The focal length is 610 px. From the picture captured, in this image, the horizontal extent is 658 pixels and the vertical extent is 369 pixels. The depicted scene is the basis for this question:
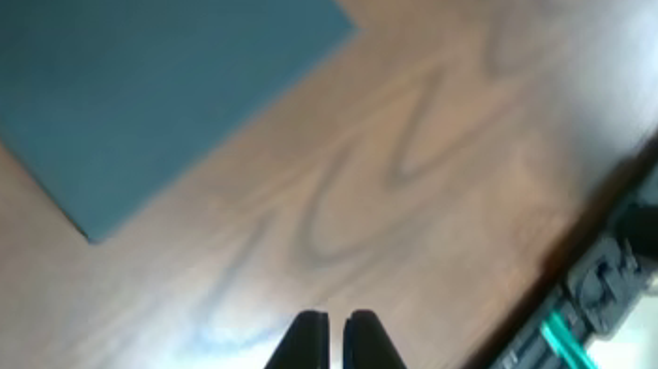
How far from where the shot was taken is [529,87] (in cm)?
55.0

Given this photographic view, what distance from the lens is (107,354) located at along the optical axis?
397mm

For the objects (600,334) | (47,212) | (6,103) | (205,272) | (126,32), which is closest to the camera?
(6,103)

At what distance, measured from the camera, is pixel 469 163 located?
1.700 feet

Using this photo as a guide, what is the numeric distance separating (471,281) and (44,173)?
0.344m

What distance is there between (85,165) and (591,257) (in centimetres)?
42.5

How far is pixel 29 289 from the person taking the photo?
37.9 cm

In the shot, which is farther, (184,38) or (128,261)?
(128,261)

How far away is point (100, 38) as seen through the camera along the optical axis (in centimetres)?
31.9

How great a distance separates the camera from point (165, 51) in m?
0.332

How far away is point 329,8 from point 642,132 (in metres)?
0.395

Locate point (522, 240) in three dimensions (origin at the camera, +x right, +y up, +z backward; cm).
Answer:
(16.8, -4.8, -53.6)

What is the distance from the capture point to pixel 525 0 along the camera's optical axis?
21.84 inches

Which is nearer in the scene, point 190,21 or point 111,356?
point 190,21

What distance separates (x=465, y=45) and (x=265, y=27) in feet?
0.757

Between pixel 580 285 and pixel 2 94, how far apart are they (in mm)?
460

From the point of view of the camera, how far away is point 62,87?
0.310 metres

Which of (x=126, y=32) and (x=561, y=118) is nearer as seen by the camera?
(x=126, y=32)

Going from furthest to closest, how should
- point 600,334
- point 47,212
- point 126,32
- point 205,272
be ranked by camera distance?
point 600,334, point 205,272, point 47,212, point 126,32

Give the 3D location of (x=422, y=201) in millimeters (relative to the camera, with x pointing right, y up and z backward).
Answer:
(76, -13, -498)

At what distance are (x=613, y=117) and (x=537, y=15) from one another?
5.08 inches

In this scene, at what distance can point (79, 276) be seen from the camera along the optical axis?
1.283 feet

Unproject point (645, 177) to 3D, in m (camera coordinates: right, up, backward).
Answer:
(0.303, 0.008, -0.579)
